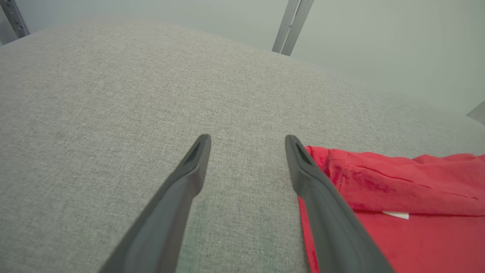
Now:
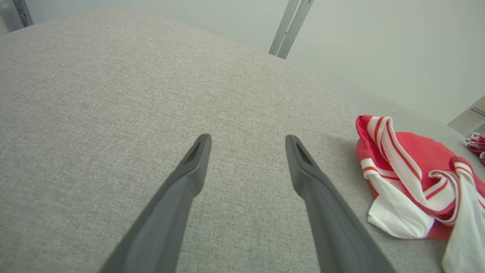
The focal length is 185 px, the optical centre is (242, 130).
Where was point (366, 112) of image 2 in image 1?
[386, 114]
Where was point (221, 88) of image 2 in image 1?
[220, 99]
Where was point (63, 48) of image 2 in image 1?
[42, 66]
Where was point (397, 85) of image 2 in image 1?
[412, 75]
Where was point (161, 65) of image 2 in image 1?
[151, 77]
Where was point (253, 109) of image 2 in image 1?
[258, 122]
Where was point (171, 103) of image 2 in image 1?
[161, 123]
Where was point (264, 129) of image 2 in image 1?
[272, 147]
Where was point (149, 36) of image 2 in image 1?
[138, 43]
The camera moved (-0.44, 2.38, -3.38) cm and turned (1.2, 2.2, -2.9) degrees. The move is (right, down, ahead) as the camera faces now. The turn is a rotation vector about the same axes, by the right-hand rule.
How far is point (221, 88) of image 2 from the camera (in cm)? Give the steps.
Match in image 1: (220, 99)
Lens distortion: small
Without the rotation = (220, 99) rotated by (-1.2, -2.2, 2.9) degrees = (214, 102)
Shift in y = 102 − 88 = 14 px
Pixels from centre = 102 − 130 = -28 px
Depth = (focal length × move down − pixels from centre × move ahead) ÷ shift = (185 × 2.38 − (-28) × (-3.38)) ÷ 14 = (440.3 − 94.64) ÷ 14 = 345.66 ÷ 14 = 24.7 cm
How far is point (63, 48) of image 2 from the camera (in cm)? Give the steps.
Match in image 1: (42, 66)
Lens distortion: too large to triangulate
Estimated depth ≈ 22.8 cm
